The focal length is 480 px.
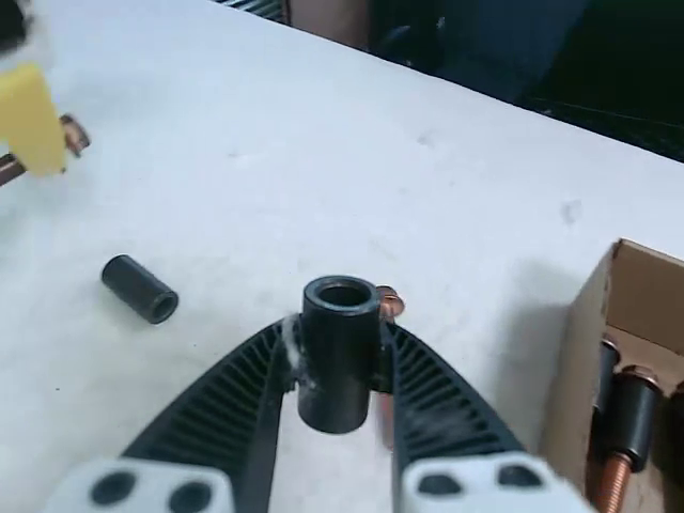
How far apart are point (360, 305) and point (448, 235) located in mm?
165

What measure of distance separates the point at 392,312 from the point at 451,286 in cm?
3.9

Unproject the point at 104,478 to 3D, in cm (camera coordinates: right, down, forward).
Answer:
(-3.8, 3.4, 7.4)

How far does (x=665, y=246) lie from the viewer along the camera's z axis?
0.944 feet

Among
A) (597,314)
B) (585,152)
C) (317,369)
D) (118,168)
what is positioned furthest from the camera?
(585,152)

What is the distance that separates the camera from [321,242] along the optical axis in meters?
0.247

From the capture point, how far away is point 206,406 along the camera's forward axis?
9.5cm

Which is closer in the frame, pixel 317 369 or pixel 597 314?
pixel 317 369

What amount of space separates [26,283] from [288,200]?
0.419ft

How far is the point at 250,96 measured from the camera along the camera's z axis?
342mm

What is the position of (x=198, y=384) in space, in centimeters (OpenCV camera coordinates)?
(-3.2, 2.7, 10.1)

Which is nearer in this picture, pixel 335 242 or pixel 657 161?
pixel 335 242

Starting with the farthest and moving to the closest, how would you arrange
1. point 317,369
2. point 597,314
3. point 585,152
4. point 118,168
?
point 585,152 > point 118,168 > point 597,314 > point 317,369

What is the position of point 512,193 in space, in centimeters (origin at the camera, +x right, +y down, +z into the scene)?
(10.2, -4.0, 30.7)

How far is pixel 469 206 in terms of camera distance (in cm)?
29.2

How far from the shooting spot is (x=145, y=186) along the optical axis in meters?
0.255

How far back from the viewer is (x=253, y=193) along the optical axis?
0.873 ft

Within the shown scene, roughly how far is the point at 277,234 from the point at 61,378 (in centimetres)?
11.1

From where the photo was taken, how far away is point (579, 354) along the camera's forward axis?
0.640 feet

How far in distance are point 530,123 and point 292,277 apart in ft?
0.796

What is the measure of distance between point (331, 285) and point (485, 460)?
6.0 centimetres

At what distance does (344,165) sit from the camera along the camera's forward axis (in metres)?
0.302
